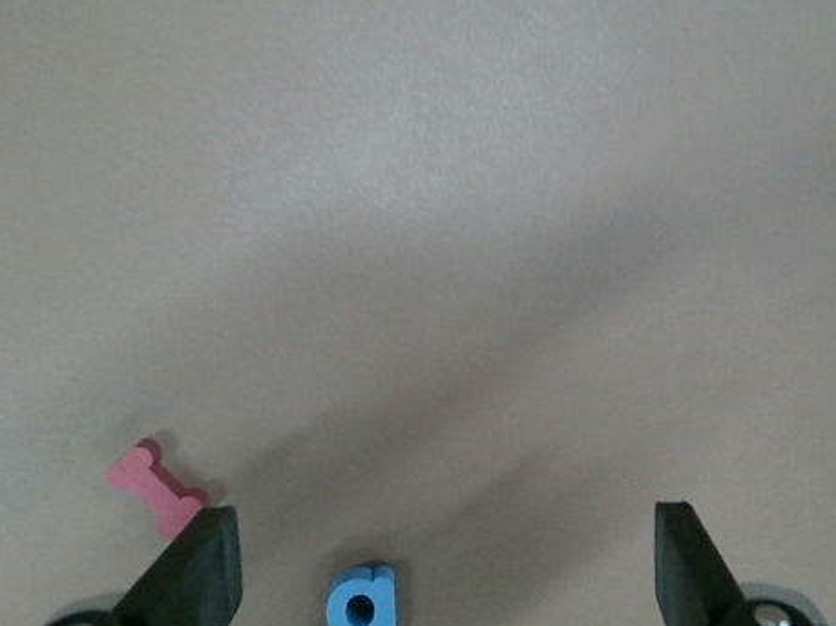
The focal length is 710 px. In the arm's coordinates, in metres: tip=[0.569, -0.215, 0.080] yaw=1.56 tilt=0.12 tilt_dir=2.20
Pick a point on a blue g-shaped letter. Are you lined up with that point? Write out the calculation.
Blue g-shaped letter: at (364, 603)
Where the gripper would land: (438, 417)
Error right in the picture ≈ -0.027 m
Error up in the picture ≈ -0.066 m
Picture right, in the arm's axes = (cos(yaw), sin(yaw)) = (cos(1.56), sin(1.56)) = (0.011, 1.000)
Picture up, in the arm's axes = (-sin(yaw), cos(yaw)) = (-1.000, 0.011)
Move = error right · picture right + error up · picture up = -0.027 · (0.011, 1.000) + (-0.066) · (-1.000, 0.011) = (0.066, -0.028) m
Goal = tip + move = (0.569, -0.215) + (0.066, -0.028) = (0.635, -0.243) m
Length of the move = √(0.066² + (-0.028)²) = 0.072 m
Lined up (within 0.02 m)? 0.072 ≥ 0.02, so no
